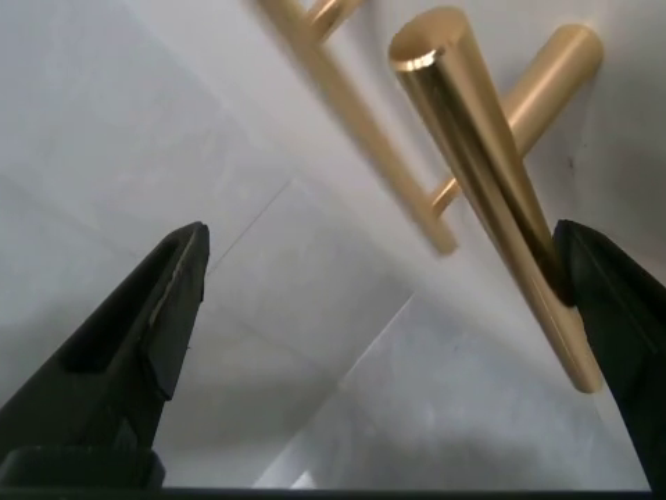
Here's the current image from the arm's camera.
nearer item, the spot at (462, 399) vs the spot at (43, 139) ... the spot at (43, 139)
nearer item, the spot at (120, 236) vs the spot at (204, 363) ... the spot at (120, 236)
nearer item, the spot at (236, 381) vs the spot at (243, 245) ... the spot at (243, 245)
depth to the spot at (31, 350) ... 54 centimeters
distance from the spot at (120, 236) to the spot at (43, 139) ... 13 centimeters
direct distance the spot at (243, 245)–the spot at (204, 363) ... 20 centimeters
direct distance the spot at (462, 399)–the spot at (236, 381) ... 37 centimeters
